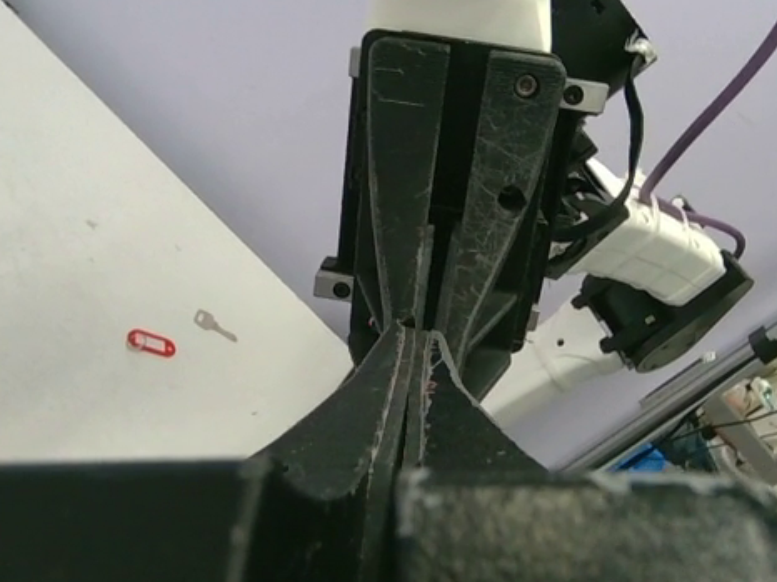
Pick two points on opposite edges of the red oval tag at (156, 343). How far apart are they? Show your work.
Actual size ≈ 4.7 cm
Edge pixels: (126, 336), (175, 349)
Size in pixels = sqrt((175 - 126)^2 + (349 - 336)^2) = 51 px
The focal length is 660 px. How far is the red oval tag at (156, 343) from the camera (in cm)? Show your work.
Distance from the camera = focal length * actual size / size in pixels = 660 * 4.7 / 51 = 60.8 cm
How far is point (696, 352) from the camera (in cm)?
81.9
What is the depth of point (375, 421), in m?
0.091
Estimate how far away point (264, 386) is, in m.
0.717
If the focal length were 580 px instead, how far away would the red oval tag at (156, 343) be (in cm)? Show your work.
Distance from the camera = focal length * actual size / size in pixels = 580 * 4.7 / 51 = 53.5 cm
